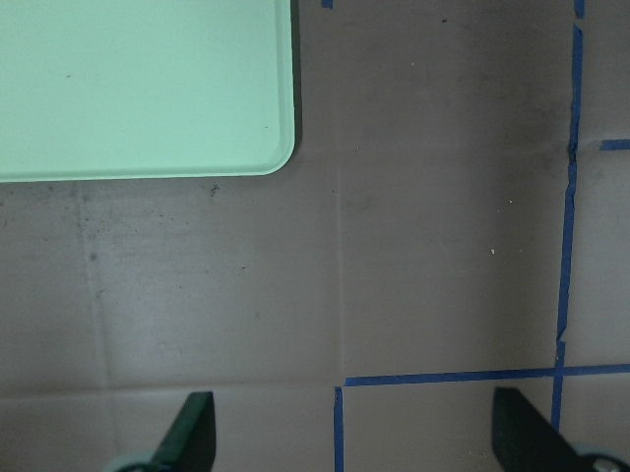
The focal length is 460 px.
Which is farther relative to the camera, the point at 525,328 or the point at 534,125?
the point at 525,328

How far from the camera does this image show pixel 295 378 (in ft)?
1.579

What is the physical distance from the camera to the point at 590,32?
42.4 cm

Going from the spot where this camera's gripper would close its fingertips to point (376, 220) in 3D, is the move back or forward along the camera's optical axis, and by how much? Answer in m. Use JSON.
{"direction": "forward", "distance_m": 0.292}

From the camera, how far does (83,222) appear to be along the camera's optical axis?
44.4 centimetres

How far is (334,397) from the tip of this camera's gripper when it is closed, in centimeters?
34.5

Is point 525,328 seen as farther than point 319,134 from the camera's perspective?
Yes

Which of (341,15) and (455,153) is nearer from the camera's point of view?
(341,15)

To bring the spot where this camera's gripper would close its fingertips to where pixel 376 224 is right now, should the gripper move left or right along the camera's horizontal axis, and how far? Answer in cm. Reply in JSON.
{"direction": "right", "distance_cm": 4.7}

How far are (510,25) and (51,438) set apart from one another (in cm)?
62.1

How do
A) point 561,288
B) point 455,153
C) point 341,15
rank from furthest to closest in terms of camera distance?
point 561,288
point 455,153
point 341,15

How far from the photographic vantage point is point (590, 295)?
474 mm

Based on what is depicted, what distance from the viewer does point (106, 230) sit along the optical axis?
446 mm

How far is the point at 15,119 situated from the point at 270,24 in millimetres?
252

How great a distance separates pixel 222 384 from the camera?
480 millimetres

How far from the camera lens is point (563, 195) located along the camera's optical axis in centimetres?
45.3

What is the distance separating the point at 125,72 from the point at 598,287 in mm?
513

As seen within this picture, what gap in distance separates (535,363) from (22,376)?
539 millimetres

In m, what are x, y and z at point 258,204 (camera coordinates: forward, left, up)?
(0.446, 0.056, 0.033)

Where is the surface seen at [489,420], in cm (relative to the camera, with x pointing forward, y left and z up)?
(49.8, -18.9, -20.0)

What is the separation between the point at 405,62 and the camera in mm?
425

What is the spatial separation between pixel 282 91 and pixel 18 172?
0.859 feet

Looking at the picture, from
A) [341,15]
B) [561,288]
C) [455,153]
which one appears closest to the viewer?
[341,15]

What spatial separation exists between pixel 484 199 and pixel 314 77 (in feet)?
0.667

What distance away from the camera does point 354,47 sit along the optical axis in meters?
0.421

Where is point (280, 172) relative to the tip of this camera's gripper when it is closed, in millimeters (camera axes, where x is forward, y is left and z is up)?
(280, 47, 121)

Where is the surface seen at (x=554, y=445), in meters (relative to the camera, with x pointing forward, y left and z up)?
(0.111, -0.058, -0.051)
